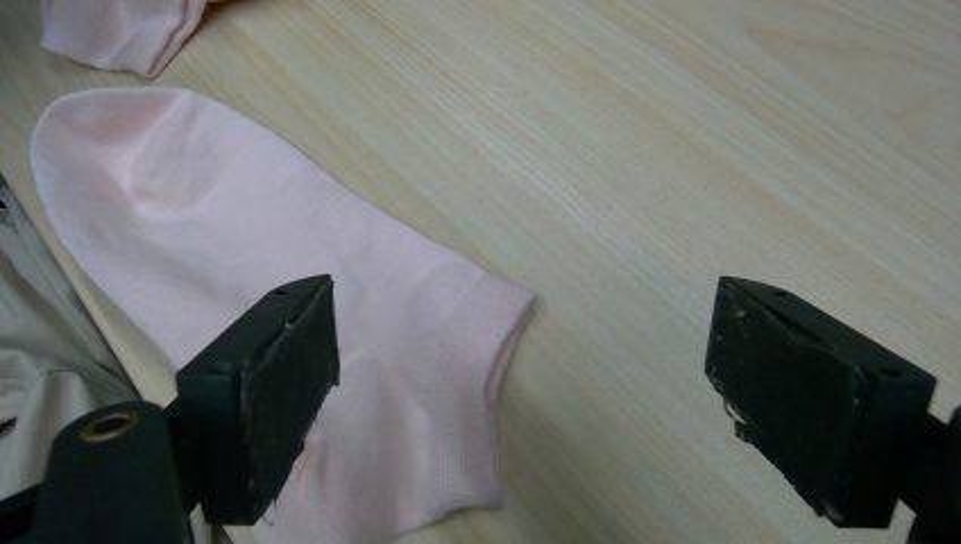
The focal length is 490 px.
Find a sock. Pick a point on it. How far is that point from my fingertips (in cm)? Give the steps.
Where the fingertips would meet: at (518, 300), depth ≈ 11.2 cm
Sock: at (128, 35), depth ≈ 20.1 cm
Ahead = object depth - fingertip depth = 20.1 - 11.2 = 8.9 cm
Right of the fingertips ≈ -15.3 cm
Down from the fingertips ≈ -10.4 cm
Distance = √(ahead² + right² + down²) = √(8.9² + (-15.3)² + (-10.4)²) = 20.5 cm
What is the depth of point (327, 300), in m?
0.095
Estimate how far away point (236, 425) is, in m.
0.064
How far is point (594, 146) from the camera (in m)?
0.171
